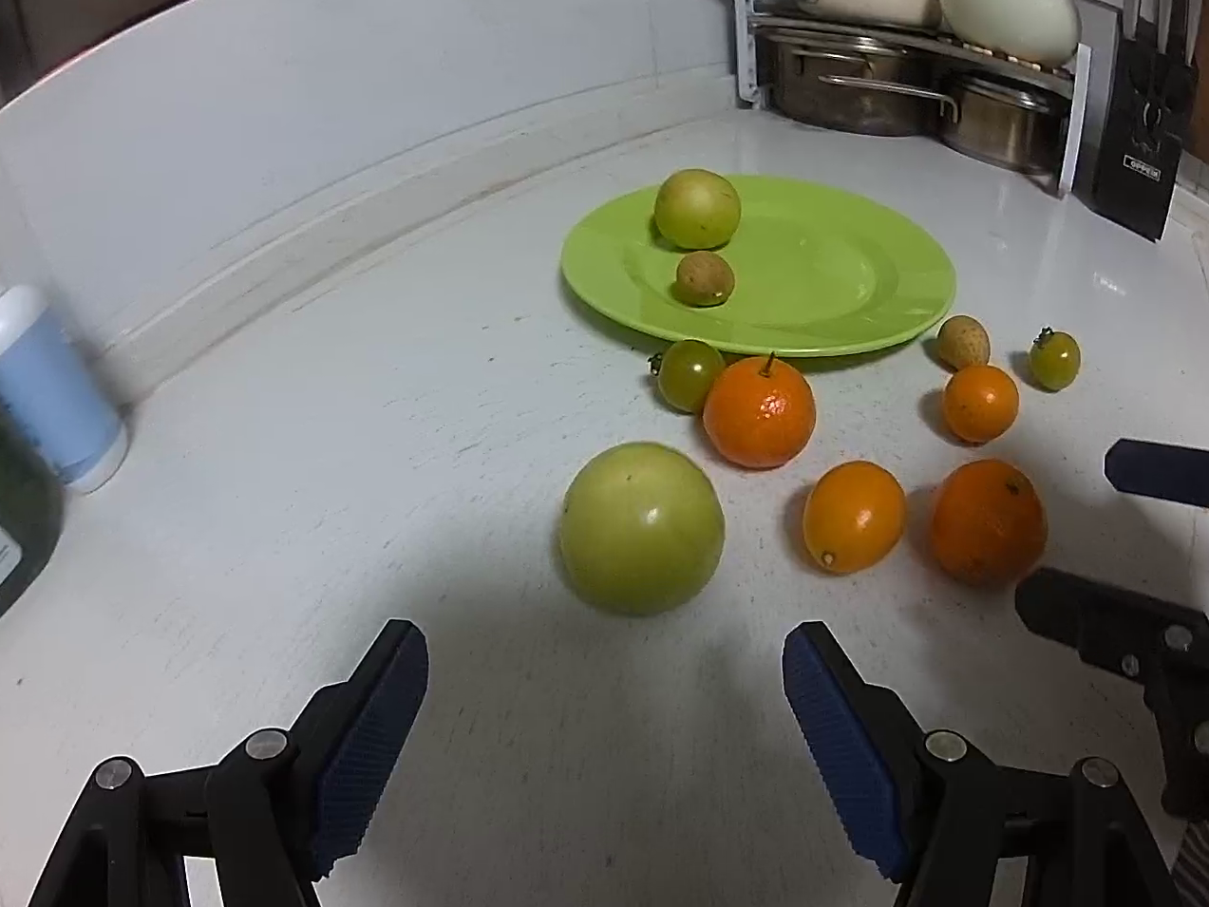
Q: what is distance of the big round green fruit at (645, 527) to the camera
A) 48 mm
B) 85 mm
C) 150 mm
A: C) 150 mm
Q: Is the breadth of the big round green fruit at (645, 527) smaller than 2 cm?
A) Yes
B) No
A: B) No
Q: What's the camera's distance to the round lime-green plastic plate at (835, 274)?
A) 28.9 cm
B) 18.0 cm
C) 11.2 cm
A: A) 28.9 cm
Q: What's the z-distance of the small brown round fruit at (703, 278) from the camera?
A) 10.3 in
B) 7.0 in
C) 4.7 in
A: A) 10.3 in
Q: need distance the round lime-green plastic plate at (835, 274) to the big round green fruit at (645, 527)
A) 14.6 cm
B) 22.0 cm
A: B) 22.0 cm
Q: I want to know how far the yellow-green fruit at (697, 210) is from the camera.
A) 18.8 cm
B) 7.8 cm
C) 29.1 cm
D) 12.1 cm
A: C) 29.1 cm
